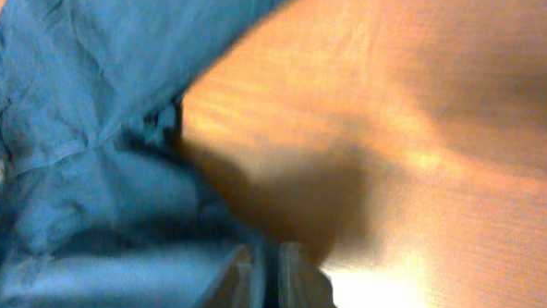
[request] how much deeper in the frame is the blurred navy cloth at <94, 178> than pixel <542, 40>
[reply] 4.6 inches
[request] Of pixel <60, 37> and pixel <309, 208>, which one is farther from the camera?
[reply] pixel <60, 37>
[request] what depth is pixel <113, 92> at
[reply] 12.5 inches
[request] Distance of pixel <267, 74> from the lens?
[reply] 10.7 inches
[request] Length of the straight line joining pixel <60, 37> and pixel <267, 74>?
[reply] 9.9 inches
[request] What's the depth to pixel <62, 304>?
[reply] 11.1 inches
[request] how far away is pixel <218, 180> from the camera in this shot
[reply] 11.1 inches
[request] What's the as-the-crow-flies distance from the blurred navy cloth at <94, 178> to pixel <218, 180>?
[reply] 5.7 inches
